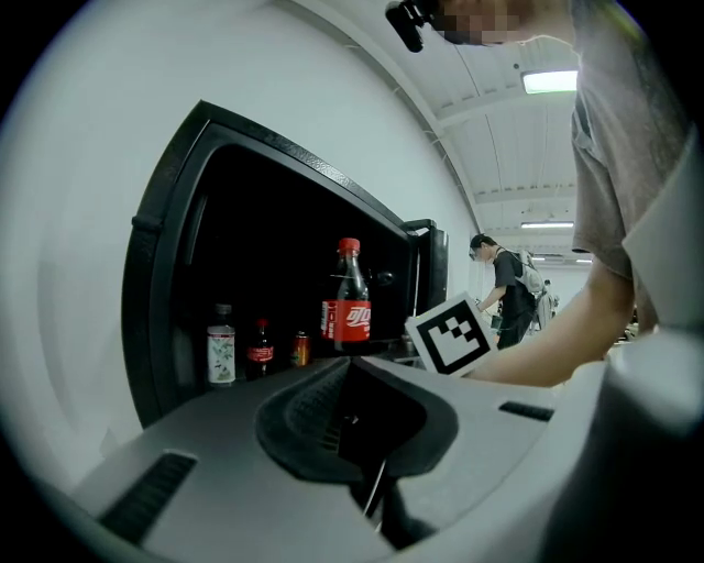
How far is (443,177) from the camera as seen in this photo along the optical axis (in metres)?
1.73

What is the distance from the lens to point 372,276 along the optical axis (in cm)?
30.4

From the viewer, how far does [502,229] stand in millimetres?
3178

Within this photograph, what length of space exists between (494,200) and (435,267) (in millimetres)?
3443

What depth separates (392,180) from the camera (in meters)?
0.94

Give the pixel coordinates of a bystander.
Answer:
(499, 289)

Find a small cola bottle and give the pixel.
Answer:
[261,350]

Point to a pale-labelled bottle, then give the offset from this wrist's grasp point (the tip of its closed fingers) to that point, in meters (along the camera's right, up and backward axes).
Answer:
(221,345), offset (-0.270, -0.078, -0.159)

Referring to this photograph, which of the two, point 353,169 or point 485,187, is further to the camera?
point 485,187

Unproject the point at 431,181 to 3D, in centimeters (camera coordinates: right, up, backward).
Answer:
(78.2, 97.6, -141.3)

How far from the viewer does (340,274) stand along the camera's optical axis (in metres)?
0.20

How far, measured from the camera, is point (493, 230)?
10.975 feet

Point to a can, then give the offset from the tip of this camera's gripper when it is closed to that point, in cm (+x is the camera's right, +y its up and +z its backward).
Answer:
(300,350), offset (-14.7, -13.5, -30.6)

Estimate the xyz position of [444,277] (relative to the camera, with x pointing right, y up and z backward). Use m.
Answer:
(0.172, 0.005, -0.286)

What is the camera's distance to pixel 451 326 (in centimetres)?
12.8

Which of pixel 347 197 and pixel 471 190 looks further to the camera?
pixel 471 190

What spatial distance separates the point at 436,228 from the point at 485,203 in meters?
3.45

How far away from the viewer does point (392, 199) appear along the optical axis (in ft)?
3.06

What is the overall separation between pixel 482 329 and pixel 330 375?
0.13 meters

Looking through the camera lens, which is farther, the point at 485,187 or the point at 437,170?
the point at 485,187

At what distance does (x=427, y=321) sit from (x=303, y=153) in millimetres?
195
